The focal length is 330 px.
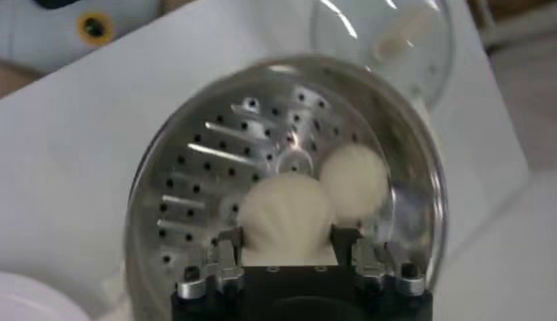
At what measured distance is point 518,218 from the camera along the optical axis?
0.643 m

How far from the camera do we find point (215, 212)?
317mm

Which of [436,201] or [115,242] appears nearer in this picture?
[436,201]

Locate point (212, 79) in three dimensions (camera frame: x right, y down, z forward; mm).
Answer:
(-92, -113, 463)

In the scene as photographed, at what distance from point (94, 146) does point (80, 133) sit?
0.022m

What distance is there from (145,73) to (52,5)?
1.993 feet

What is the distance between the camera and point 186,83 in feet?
1.474

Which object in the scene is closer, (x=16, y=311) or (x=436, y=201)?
(x=436, y=201)

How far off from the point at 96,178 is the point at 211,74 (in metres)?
0.201

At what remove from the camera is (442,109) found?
1.986ft

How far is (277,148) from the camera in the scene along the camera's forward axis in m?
0.339

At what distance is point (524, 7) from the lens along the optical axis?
1490 mm

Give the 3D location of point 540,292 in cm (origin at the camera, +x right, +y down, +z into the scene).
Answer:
(39.4, 19.8, 50.2)

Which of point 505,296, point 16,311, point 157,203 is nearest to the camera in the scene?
point 157,203

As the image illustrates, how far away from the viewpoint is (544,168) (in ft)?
2.386

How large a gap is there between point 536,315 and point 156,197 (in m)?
0.544

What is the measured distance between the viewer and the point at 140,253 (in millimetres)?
285
